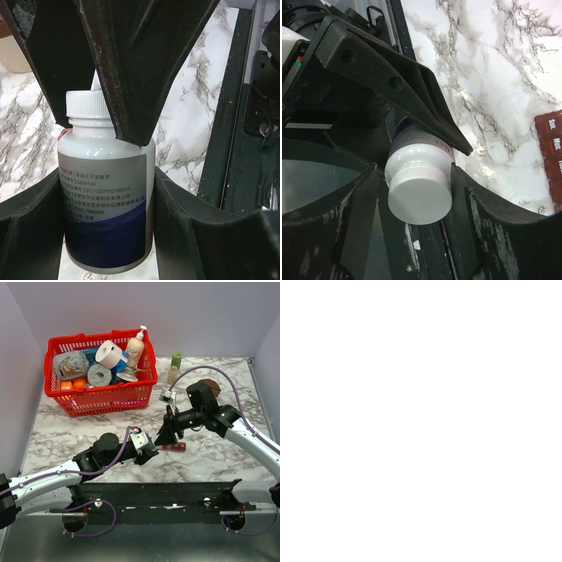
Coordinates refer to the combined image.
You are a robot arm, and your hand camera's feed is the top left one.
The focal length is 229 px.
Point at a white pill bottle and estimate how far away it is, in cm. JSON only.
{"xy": [104, 204], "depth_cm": 10.0}
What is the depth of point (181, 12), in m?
0.081
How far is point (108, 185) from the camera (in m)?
0.098
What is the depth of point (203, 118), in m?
0.382
